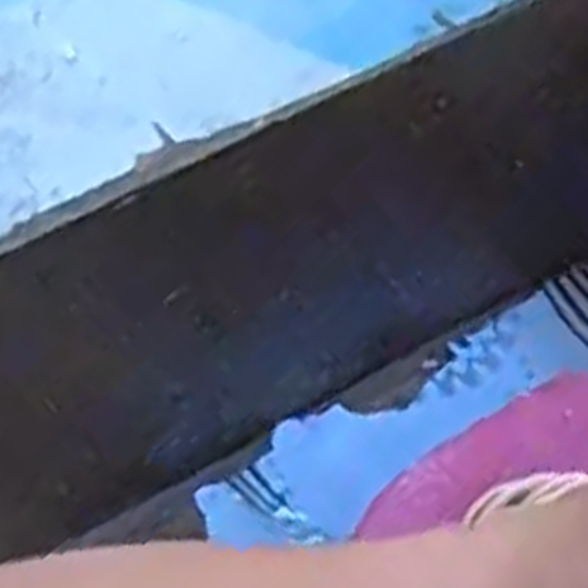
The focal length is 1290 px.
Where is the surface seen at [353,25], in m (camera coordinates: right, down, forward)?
(0.024, -0.110, 0.524)

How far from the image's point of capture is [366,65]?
51.1 centimetres

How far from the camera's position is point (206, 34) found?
1.714 ft

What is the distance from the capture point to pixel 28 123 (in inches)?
19.51

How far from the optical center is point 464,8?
0.528 metres

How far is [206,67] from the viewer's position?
19.99 inches

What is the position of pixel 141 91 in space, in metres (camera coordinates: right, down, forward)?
(-0.059, -0.079, 0.499)

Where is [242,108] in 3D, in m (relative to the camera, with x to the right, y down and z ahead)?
(-0.020, -0.071, 0.493)

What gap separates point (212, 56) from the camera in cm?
51.2

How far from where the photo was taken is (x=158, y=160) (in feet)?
1.576

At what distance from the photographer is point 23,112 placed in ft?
1.637

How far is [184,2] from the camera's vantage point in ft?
1.757
